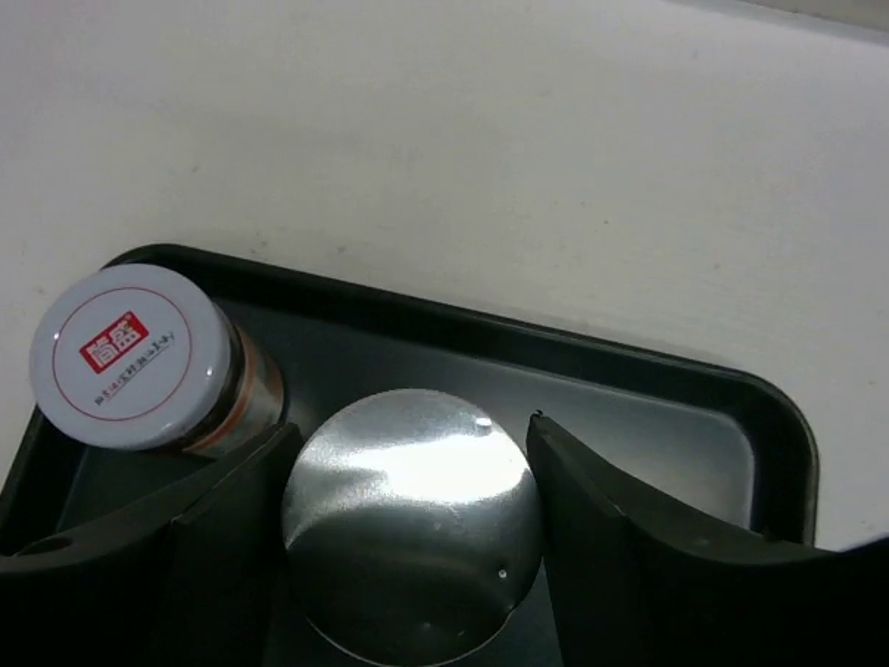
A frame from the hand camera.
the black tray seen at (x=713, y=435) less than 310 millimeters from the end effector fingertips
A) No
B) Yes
B
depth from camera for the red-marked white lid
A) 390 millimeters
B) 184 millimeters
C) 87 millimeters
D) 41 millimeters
B
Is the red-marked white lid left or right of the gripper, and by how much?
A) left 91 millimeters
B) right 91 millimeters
A
